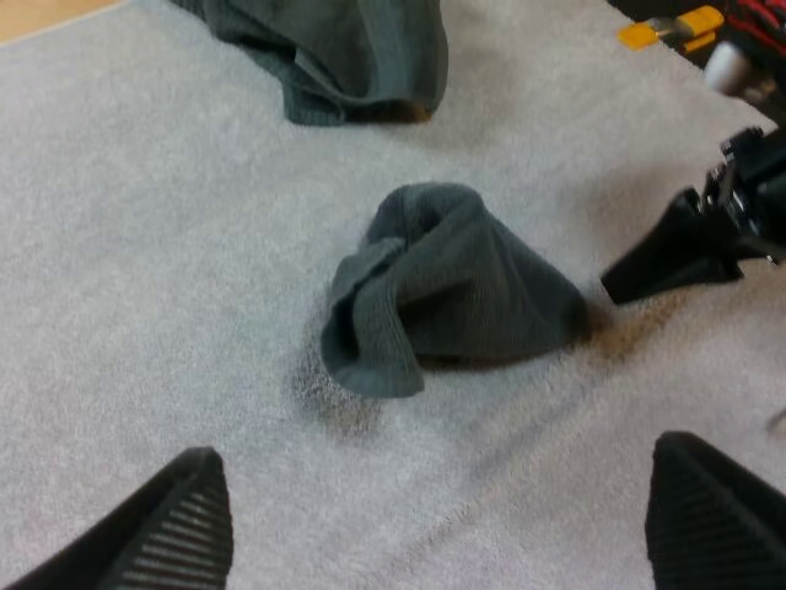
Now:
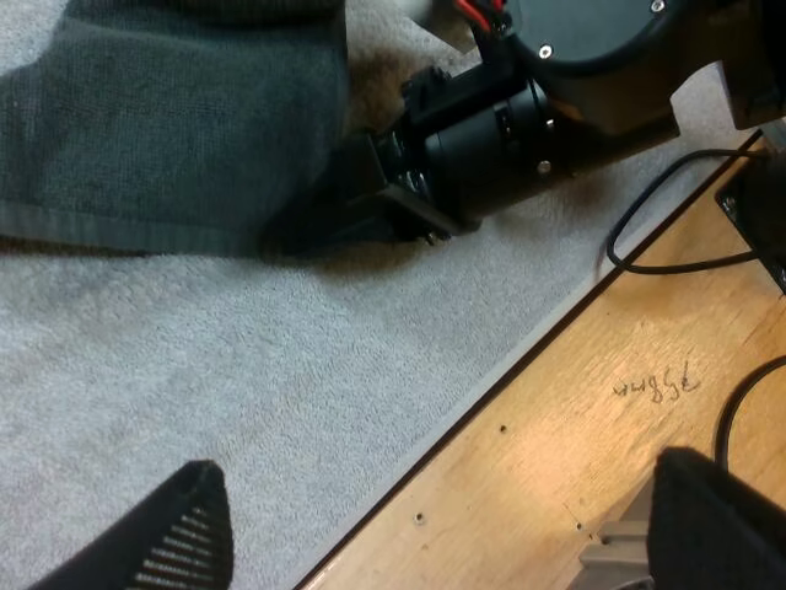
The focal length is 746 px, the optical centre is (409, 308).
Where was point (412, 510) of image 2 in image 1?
out of view
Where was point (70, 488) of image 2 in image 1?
out of view
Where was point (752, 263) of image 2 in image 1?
out of view
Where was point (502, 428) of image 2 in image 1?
out of view
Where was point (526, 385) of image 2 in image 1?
out of view
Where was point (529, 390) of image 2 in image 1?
out of view
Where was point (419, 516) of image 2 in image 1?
out of view
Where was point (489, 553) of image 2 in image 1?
out of view
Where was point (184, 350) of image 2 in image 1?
out of view
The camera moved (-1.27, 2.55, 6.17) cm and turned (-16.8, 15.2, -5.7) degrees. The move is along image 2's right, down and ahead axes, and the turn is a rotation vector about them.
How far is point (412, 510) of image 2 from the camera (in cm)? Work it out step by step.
Match in image 1: out of view, so can't triangulate
Depth ≈ 36.8 cm
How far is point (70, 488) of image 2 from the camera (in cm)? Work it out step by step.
Match in image 1: out of view, so can't triangulate
Depth ≈ 31.1 cm
